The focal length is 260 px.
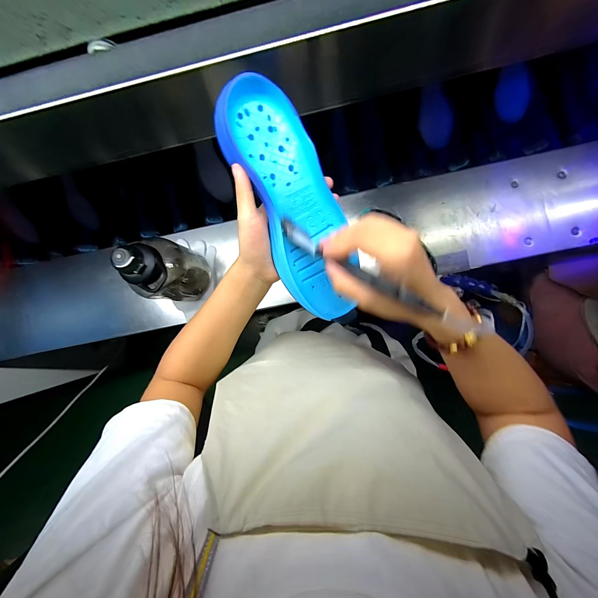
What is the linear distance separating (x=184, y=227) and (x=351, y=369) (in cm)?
64.9

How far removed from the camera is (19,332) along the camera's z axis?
711mm

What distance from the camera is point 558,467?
199 mm

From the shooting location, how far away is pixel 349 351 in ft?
1.071

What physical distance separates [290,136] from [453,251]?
0.531 metres

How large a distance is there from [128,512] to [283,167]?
30.2 centimetres

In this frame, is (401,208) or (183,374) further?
(401,208)

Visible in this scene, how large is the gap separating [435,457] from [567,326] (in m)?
0.827

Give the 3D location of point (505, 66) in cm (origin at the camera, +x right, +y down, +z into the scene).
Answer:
(48.8, -55.0, 61.5)

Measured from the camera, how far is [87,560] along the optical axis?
0.441ft

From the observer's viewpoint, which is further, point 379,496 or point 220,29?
point 220,29

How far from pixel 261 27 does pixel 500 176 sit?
65.5cm

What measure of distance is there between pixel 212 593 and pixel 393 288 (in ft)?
0.669

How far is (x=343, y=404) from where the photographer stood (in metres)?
0.226

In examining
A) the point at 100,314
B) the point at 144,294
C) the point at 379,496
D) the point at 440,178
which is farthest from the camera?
the point at 100,314

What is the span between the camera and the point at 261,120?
26.2 cm

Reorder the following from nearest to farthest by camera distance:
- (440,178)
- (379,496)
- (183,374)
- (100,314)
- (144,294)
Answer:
(379,496) < (183,374) < (144,294) < (440,178) < (100,314)

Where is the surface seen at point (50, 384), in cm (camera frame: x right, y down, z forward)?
(-87.5, 30.3, 91.8)

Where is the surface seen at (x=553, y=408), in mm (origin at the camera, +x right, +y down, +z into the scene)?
(258, 111, 264)

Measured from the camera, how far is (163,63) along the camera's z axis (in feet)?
0.809

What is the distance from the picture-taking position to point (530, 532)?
158 millimetres

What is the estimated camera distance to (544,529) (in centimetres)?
16.0

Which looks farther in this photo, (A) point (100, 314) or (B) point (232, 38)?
(A) point (100, 314)
